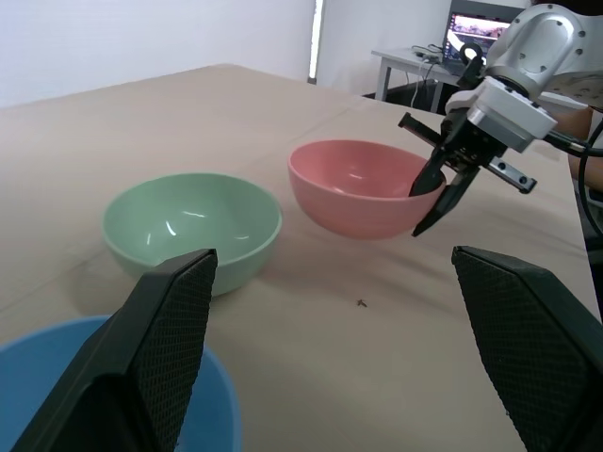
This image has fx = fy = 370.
(1) Say whether pixel column 296, row 162 is located less than 5.9 inches from the camera that shot this. Answer yes or no.
Solution: No
(2) Which one is less deep in the scene, pixel column 556, row 249 or pixel column 373, row 332?
Solution: Pixel column 373, row 332
(3) Tell me how far into the scene pixel column 581, row 234 sits, measured from the camera. I need it in inches.
Solution: 16.4 inches
(4) Compare the depth of pixel column 577, row 232 and pixel column 341, row 136; which is closer to the camera?
Solution: Pixel column 577, row 232
(5) Depth of pixel column 204, row 203 from the viewer (inches)?
Solution: 13.9 inches
(6) what is distance between pixel column 296, row 162 and pixel column 341, row 136
I need it in inches.
Solution: 10.9 inches
